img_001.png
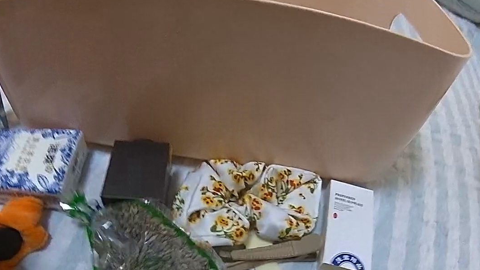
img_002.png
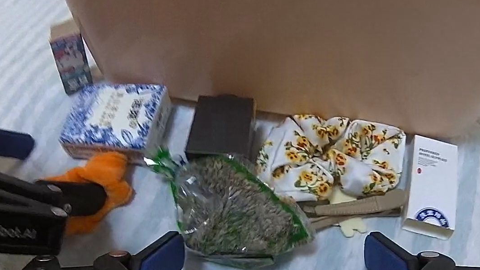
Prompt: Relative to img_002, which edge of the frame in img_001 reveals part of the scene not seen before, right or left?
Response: right

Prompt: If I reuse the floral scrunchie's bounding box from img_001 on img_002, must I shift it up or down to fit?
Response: up

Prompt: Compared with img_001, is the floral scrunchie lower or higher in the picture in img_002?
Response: higher

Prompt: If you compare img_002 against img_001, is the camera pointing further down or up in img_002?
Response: down

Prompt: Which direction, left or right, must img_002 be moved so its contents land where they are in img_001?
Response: left

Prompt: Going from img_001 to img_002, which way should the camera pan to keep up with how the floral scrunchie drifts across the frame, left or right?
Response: right

